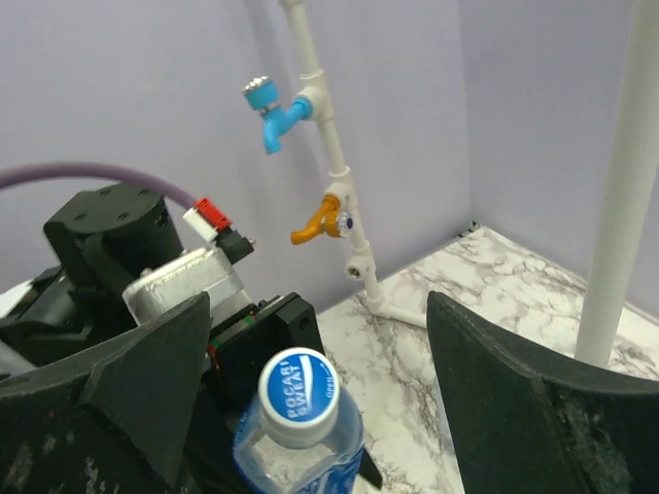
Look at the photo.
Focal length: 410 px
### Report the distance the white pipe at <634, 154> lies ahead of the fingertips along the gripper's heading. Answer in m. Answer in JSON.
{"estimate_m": 0.104}

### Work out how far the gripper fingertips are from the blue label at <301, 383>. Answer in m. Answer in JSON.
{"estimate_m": 0.030}

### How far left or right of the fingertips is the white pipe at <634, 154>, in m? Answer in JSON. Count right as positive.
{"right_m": 0.177}

